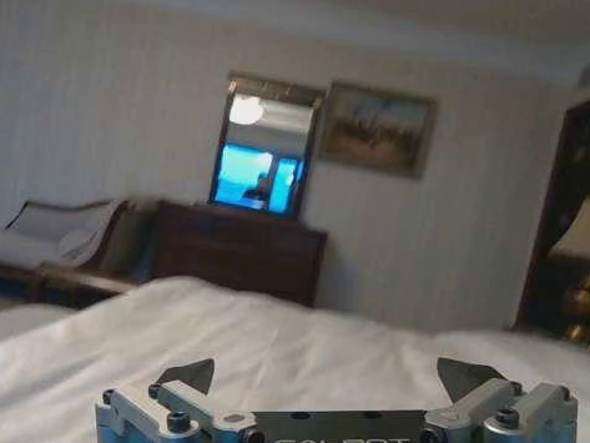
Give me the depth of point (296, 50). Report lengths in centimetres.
Around 372.6 centimetres
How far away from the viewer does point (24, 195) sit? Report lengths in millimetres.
Around 3807 millimetres
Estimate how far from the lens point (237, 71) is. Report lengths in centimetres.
Around 374.3 centimetres
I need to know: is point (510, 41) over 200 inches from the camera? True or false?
False
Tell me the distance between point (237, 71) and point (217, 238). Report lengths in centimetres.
Around 131.0 centimetres
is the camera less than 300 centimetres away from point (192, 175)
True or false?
False
